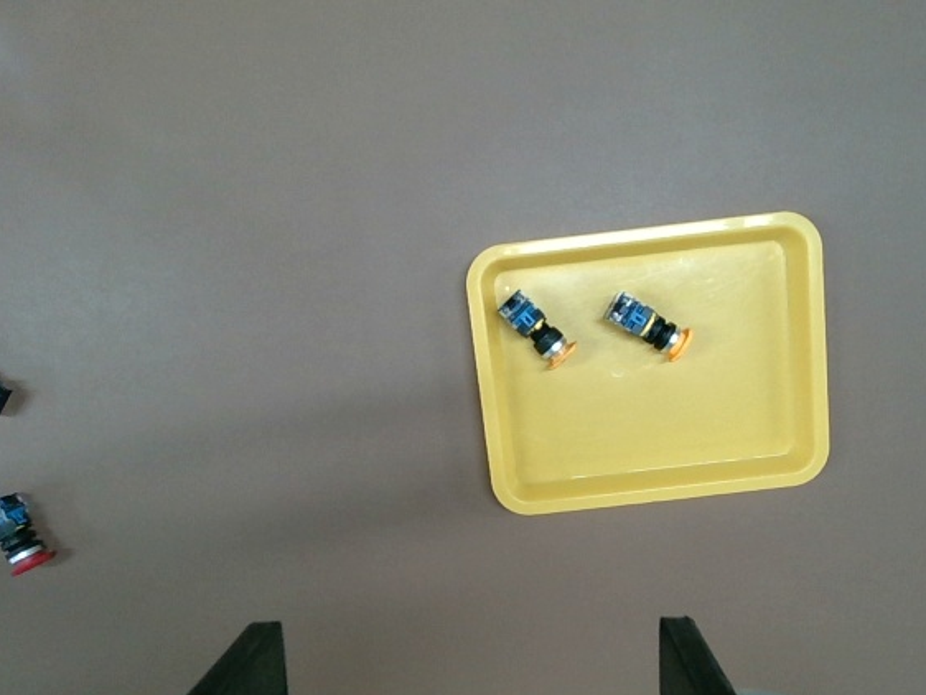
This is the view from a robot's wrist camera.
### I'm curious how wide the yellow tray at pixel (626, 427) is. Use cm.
About 33.5 cm.

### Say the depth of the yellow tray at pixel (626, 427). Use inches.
About 25.5 in.

